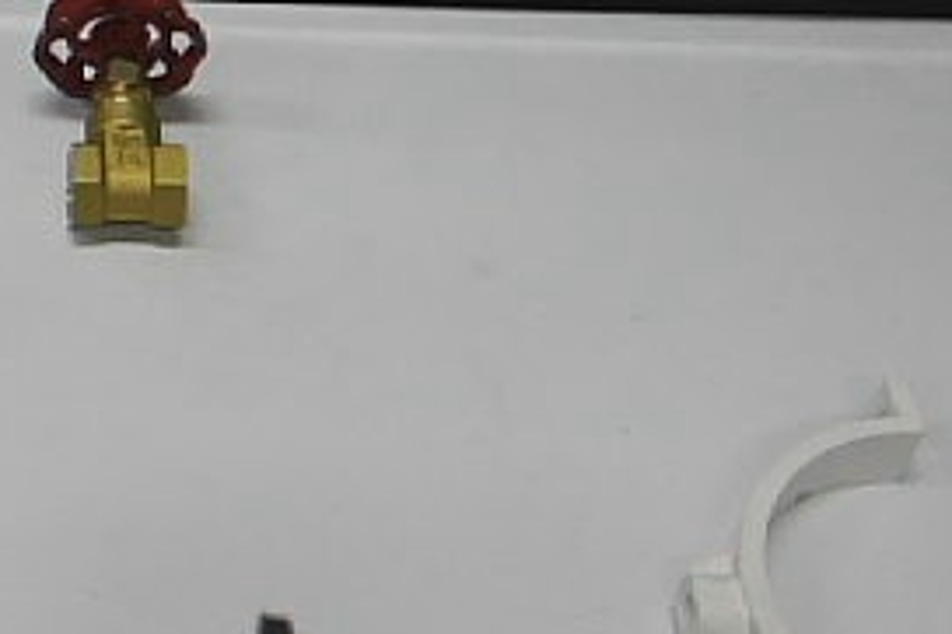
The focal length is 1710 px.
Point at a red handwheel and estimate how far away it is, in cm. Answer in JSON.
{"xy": [110, 26], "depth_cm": 51.5}
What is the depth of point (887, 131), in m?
0.566
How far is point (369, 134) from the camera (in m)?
0.545
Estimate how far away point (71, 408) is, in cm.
45.4
